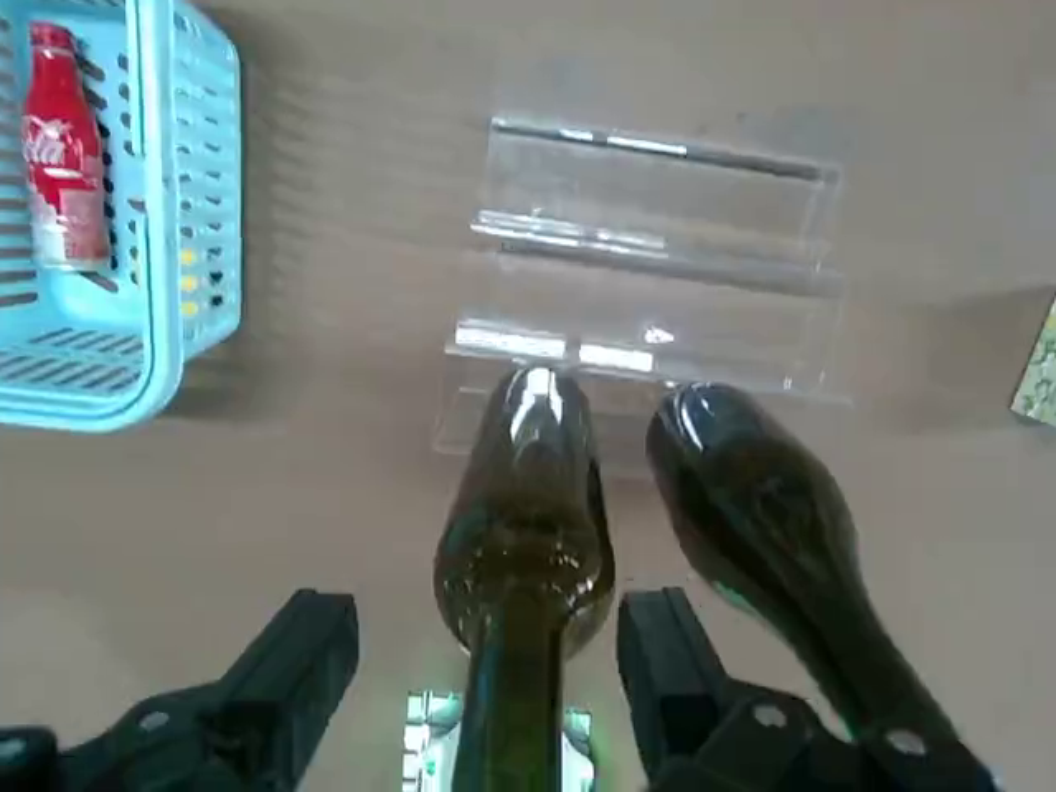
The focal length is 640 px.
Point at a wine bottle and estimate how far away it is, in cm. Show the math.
Location: (525, 570)
Edges: (434, 579), (612, 579)
Apparent span = 612 - 434 = 178 px
Actual span ~ 6.6 cm
Distance = focal length * actual span / apparent span = 640 * 6.6 / 178 = 23.7 cm
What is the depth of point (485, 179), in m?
0.54
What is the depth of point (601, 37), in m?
0.51
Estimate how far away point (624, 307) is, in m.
0.57
